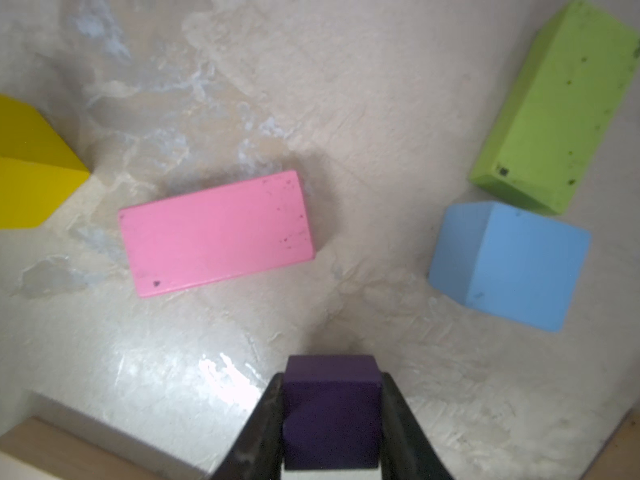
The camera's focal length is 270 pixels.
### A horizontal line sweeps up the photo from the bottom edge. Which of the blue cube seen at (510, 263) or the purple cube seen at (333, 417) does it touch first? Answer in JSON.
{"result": "the purple cube"}

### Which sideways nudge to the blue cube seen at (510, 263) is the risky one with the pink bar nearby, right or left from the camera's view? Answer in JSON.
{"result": "left"}

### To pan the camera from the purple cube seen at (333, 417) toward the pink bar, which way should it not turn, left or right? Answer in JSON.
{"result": "right"}

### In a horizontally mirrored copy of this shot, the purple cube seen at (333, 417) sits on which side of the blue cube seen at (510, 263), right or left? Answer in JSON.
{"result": "right"}

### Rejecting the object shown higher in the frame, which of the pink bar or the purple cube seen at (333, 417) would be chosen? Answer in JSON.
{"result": "the purple cube"}

